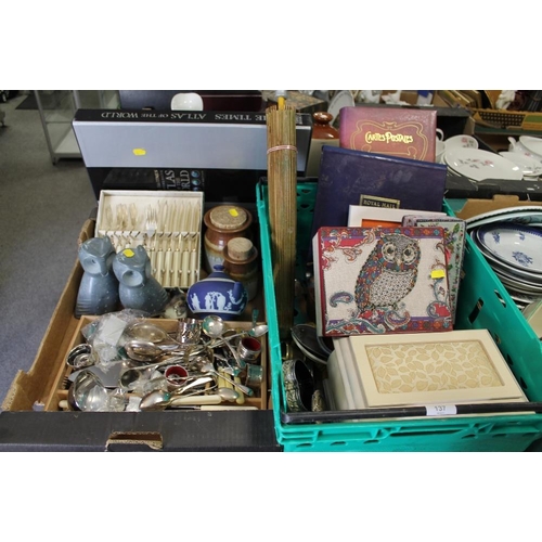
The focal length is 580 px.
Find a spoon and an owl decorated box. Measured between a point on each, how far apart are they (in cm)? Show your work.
Spoon: pixel (180, 399), depth: about 101.8 cm
Owl decorated box: pixel (381, 281), depth: about 104.0 cm
Difference in the image plane: about 41.0 cm
Depth difference = 104.0 - 101.8 = 2.2 cm
Distance = sqrt(difference in the image plane^2 + depth difference^2) = sqrt(41.0^2 + 2.2^2) = 41.1 cm
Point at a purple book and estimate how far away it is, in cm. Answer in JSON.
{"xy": [374, 184], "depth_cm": 115.1}
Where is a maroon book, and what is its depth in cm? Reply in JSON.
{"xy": [389, 131], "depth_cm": 119.0}
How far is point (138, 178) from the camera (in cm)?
128.7
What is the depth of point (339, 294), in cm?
102.7
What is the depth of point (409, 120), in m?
1.197
